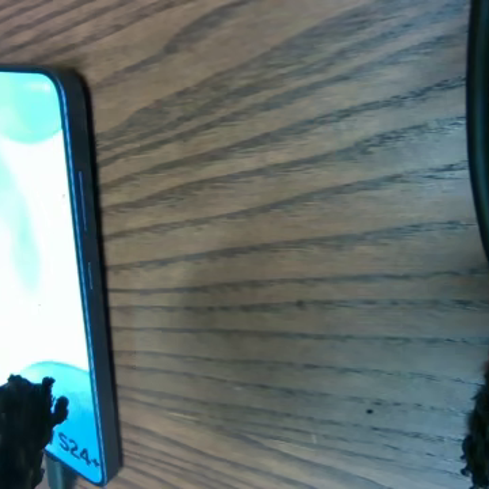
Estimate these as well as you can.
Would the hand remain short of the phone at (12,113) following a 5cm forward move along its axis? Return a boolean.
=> true
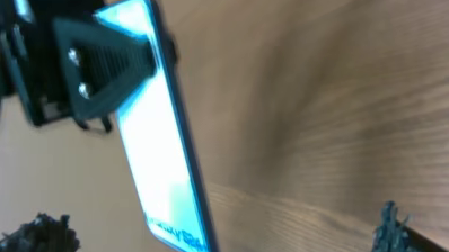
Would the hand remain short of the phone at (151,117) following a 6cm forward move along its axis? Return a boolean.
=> true
